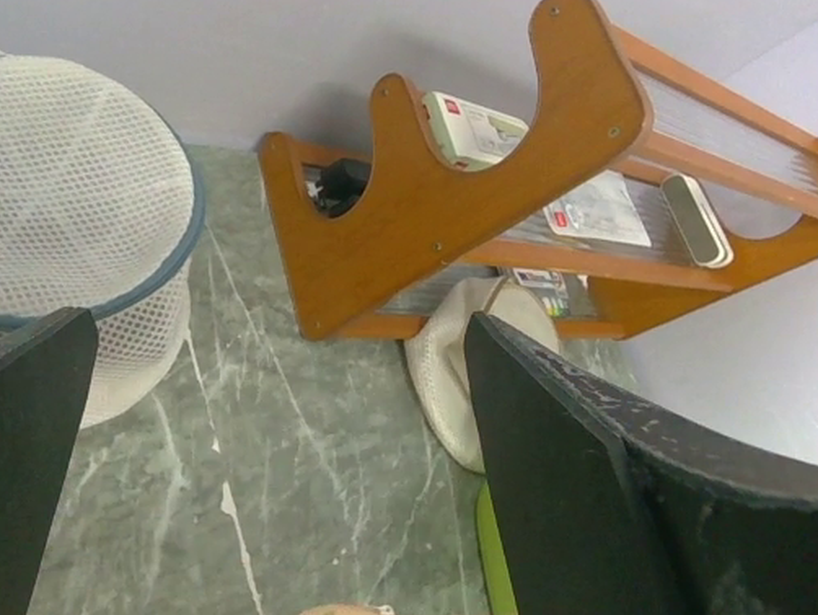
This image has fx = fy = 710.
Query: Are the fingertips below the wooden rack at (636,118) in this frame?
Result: yes
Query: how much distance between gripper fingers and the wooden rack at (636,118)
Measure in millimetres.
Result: 288
